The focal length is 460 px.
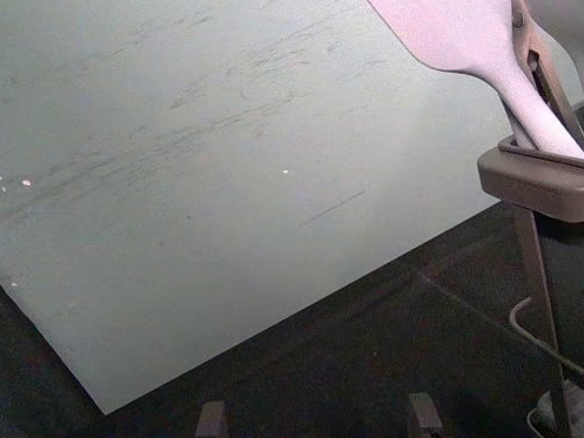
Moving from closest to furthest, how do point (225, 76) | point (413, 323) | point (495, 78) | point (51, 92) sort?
point (495, 78)
point (413, 323)
point (51, 92)
point (225, 76)

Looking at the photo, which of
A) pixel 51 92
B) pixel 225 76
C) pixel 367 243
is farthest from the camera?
pixel 367 243

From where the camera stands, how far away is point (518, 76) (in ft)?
0.495

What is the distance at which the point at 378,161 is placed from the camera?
2.459ft

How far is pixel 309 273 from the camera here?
76.7 centimetres

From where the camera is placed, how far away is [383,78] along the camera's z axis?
71.3 centimetres

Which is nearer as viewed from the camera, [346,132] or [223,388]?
[223,388]

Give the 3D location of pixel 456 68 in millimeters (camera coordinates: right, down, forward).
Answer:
(53, -48, 149)

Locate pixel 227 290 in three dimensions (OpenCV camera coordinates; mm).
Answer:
(-102, 113, 729)

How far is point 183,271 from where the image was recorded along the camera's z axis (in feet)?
2.292

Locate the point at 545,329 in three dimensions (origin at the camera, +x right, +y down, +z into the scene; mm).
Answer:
(108, 47, 192)

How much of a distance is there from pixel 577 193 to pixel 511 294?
242 mm

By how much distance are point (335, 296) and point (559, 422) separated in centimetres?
23.0

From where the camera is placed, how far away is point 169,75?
2.030ft

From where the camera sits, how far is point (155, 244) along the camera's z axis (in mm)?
674

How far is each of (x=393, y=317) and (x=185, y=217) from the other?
1.292 feet

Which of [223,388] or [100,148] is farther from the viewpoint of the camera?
[100,148]

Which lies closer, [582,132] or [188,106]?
[582,132]

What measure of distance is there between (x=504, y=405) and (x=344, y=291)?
0.178m

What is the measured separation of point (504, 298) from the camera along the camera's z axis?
0.348 metres

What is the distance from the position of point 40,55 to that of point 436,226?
65.2 centimetres

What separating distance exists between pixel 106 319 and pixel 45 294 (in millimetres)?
91

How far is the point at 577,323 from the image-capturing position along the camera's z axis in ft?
0.572
